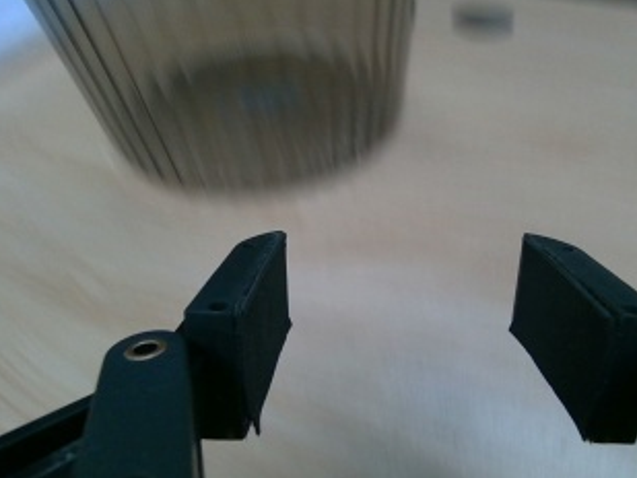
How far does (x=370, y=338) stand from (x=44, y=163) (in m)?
0.207

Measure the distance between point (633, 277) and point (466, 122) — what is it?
125 millimetres

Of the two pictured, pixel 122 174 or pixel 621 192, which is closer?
pixel 621 192

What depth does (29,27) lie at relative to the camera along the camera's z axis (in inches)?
15.28

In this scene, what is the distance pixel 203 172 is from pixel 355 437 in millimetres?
145

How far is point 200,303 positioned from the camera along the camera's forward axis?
74 millimetres

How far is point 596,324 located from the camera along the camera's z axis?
6.9 centimetres

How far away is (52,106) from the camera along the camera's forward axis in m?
0.301

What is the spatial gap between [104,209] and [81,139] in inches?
2.75

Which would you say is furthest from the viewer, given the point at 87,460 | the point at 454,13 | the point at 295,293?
the point at 454,13

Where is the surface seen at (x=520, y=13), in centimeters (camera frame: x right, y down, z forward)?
(16.8, -18.8, 35.4)

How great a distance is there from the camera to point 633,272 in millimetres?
173

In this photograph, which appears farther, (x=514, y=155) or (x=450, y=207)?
(x=514, y=155)

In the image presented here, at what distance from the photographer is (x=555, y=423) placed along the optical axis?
0.453 feet

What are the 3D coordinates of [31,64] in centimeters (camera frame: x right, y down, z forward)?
(-20.5, -12.6, 34.3)

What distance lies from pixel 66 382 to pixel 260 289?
121mm

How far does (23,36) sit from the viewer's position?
1.234 feet

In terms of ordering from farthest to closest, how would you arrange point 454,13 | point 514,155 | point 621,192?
point 454,13
point 514,155
point 621,192

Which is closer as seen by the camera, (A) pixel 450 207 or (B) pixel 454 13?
(A) pixel 450 207

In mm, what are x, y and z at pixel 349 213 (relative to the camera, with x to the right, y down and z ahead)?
(15, -12, 212)

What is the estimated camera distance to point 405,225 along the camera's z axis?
203 mm

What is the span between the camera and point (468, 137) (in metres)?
0.245

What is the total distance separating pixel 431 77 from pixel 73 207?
8.84 inches
